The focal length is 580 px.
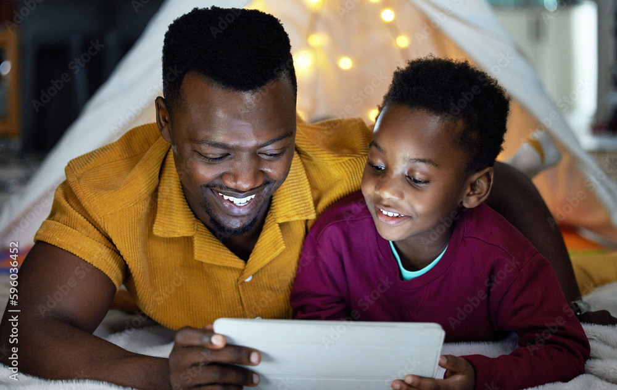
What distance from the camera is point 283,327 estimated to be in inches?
31.7

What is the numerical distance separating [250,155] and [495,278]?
0.50 metres

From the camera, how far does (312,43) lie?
1.96m

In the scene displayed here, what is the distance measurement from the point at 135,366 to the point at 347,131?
693 mm

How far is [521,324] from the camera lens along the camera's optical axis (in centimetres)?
103

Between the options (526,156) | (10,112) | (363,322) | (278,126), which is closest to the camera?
(363,322)

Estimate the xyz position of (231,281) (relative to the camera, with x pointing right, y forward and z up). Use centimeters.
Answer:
(-15, 116, -17)

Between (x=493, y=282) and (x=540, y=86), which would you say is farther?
(x=540, y=86)

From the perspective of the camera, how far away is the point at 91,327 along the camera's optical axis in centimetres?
103

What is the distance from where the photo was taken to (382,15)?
1.88 meters

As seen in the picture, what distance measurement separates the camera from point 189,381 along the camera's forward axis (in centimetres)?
84

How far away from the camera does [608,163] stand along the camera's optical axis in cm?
324

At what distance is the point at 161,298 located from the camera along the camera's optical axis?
1172 mm

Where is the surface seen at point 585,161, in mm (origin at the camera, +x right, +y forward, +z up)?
(830, 1743, 101)

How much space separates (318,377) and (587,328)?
0.57m

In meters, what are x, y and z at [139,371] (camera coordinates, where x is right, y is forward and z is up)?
(-0.27, 0.92, -0.28)

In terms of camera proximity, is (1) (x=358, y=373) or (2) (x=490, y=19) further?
(2) (x=490, y=19)

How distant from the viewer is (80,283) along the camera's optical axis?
1018 millimetres

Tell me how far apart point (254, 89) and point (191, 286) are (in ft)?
1.46

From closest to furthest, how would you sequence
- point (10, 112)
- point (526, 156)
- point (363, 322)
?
point (363, 322) → point (526, 156) → point (10, 112)

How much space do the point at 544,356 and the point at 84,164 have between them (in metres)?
0.90

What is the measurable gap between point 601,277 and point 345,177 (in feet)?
2.49

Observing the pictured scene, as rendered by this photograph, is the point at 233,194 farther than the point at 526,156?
No
